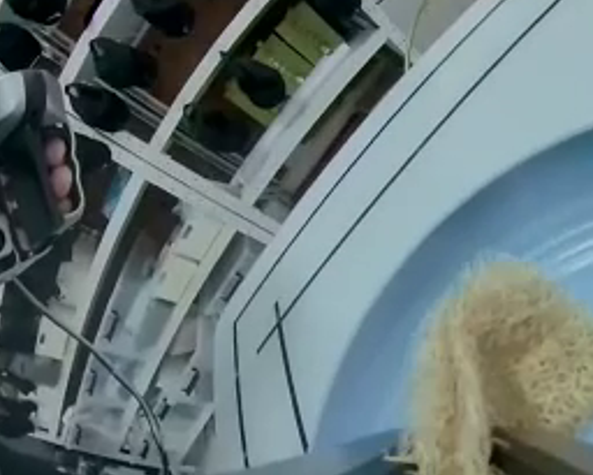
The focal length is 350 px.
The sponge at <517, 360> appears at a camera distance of 82 millimeters.
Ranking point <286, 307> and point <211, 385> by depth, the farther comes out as point <211, 385>.
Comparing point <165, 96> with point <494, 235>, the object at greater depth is point <165, 96>.
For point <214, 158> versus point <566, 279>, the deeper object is point <214, 158>.
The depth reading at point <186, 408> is 2258 millimeters.
